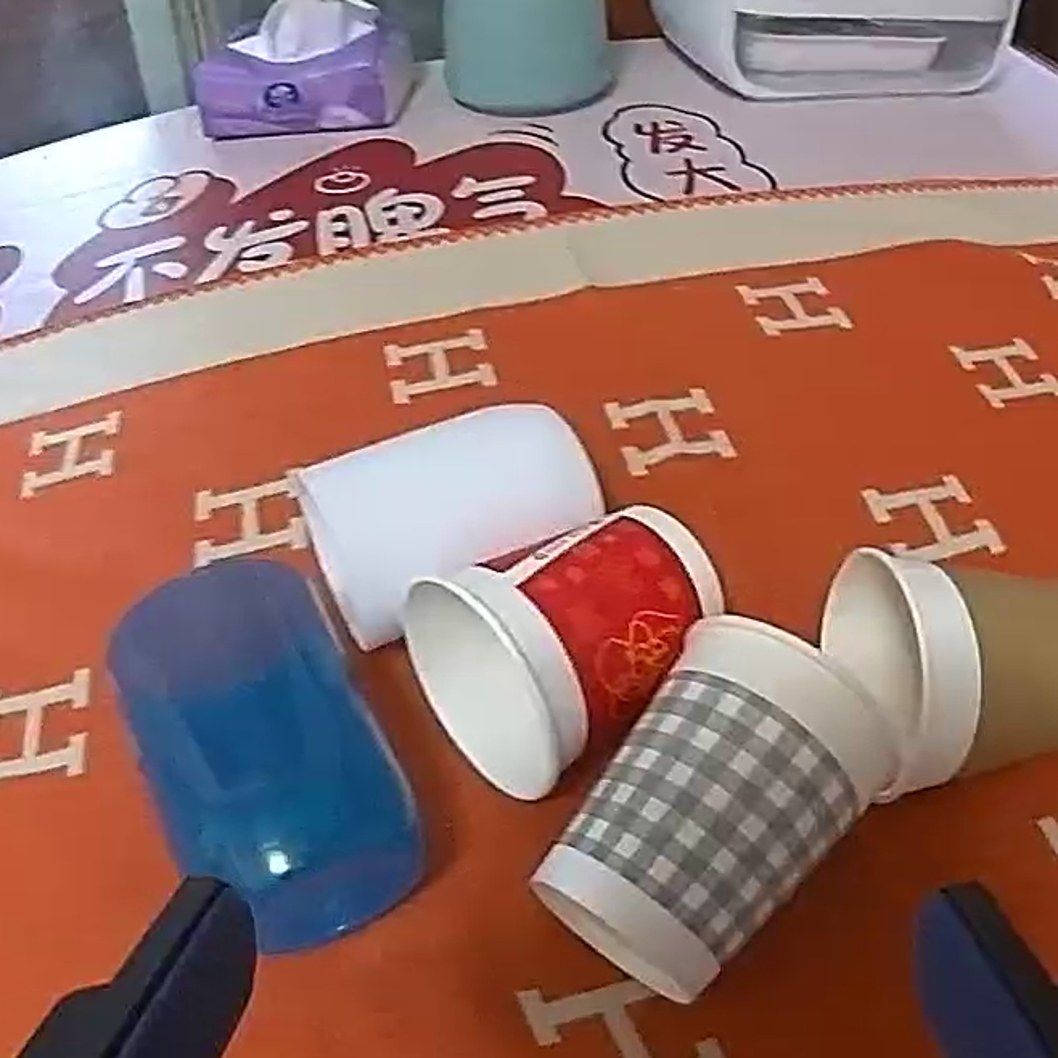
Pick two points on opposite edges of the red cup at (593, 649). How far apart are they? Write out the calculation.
Physical size: about 9.9 cm
Edges: (429, 705), (723, 606)
Apparent size = sqrt((723 - 429)^2 + (705 - 606)^2) = 310 px
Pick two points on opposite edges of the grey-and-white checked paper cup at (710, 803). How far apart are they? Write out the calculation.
Physical size: about 6.0 cm
Edges: (628, 735), (803, 879)
Apparent size = sqrt((803 - 628)^2 + (879 - 735)^2) = 227 px
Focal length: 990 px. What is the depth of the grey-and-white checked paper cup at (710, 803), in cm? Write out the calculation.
Distance from the camera = focal length * physical size / apparent size = 990 * 6.0 / 227 = 26.2 cm
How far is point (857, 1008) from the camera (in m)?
0.26
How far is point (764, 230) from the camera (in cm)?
51.6
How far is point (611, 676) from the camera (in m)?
0.28
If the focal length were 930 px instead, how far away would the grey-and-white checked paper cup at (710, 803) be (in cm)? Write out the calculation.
Distance from the camera = focal length * physical size / apparent size = 930 * 6.0 / 227 = 24.6 cm
